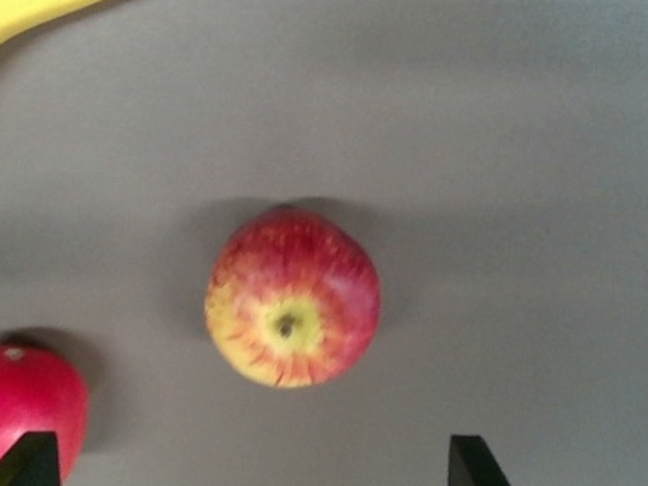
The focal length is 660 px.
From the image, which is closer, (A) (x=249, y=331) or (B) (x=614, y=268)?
(A) (x=249, y=331)

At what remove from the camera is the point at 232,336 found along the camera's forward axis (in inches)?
10.48

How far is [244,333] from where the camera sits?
0.265 m

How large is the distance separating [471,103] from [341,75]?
0.060 metres

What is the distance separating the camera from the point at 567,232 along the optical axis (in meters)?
0.325

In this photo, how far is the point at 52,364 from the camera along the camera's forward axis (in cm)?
30.8

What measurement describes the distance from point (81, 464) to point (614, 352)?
293 mm

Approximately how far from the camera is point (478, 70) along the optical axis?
0.296 meters

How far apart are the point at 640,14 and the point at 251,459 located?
293mm

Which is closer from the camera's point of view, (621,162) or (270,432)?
(621,162)

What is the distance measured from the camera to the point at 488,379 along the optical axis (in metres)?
0.353

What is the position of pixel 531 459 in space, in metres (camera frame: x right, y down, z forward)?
(0.114, 0.119, 0.373)

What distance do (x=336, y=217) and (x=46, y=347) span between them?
0.164 metres

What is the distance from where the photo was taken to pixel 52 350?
0.337 meters

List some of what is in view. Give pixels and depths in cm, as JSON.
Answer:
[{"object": "apple", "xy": [294, 297], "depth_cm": 26.2}]

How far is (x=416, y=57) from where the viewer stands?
292 mm

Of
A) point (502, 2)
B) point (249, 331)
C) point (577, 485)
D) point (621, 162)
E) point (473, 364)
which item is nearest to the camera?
point (249, 331)

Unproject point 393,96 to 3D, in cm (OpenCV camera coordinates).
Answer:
(3.1, -6.6, 29.8)
